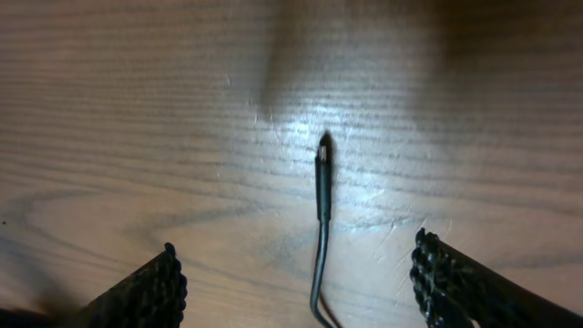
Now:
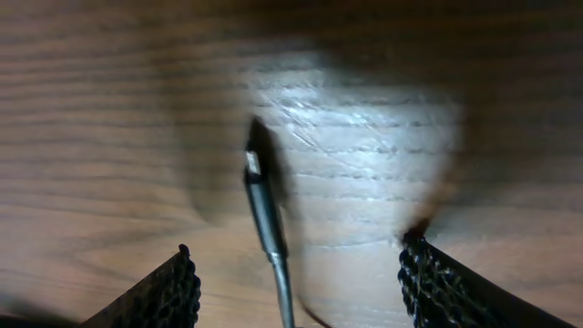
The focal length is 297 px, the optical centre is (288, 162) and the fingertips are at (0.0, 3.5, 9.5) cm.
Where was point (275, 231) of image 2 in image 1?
[328, 198]
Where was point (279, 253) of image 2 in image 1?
[326, 216]
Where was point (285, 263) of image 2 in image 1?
[328, 226]
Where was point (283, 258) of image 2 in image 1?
[327, 220]
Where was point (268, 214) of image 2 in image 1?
[326, 184]
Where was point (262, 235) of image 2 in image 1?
[319, 200]
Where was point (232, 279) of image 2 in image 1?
[271, 261]
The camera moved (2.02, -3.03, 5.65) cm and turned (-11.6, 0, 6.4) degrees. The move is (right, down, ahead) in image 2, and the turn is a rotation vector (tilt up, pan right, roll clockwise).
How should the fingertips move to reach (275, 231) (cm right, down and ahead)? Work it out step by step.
Same point in image 1: (328, 198)
Lens distortion: small
Without the rotation = (328, 198) rotated by (11.6, 0, -6.4) degrees = (328, 133)
Shift in y = 133 − 231 = -98 px
Pixels from centre = 133 − 162 = -29 px
Depth = (focal length × move down − pixels from centre × move ahead) ÷ shift = (297 × (-3.03) − (-29) × 5.65) ÷ (-98) = (-899.91 − (-163.85)) ÷ (-98) = -736.06 ÷ (-98) = 7.5 cm
Right of the camera = (x − centre x) × depth ÷ focal length = (275 − 288) × 7.5 ÷ 297 = -0.3 cm
Down from the camera = (y − centre y) × depth ÷ focal length = (231 − 162) × 7.5 ÷ 297 = 1.7 cm
Offset = (right, down, depth) − fingertips = (-0.3, 1.7, 7.5) − (0.0, 3.5, 9.5) = (-0.3, -1.8, -2.0) cm
Is that point where the fingertips would close? no
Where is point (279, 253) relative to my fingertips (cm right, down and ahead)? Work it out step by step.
Same point in image 1: (326, 216)
Lens distortion: small
Without the rotation = (326, 216) rotated by (11.6, 0, -6.4) degrees = (328, 151)
Shift in y = 151 − 253 = -102 px
Pixels from centre = 151 − 162 = -11 px
Depth = (focal length × move down − pixels from centre × move ahead) ÷ shift = (297 × (-3.03) − (-11) × 5.65) ÷ (-102) = (-899.91 − (-62.15)) ÷ (-102) = -837.76 ÷ (-102) = 8.2 cm
Right of the camera = (x − centre x) × depth ÷ focal length = (279 − 288) × 8.2 ÷ 297 = -0.2 cm
Down from the camera = (y − centre y) × depth ÷ focal length = (253 − 162) × 8.2 ÷ 297 = 2.5 cm
Offset = (right, down, depth) − fingertips = (-0.2, 2.5, 8.2) − (0.0, 3.5, 9.5) = (-0.2, -1.0, -1.3) cm
Is that point where the fingertips would close? maybe
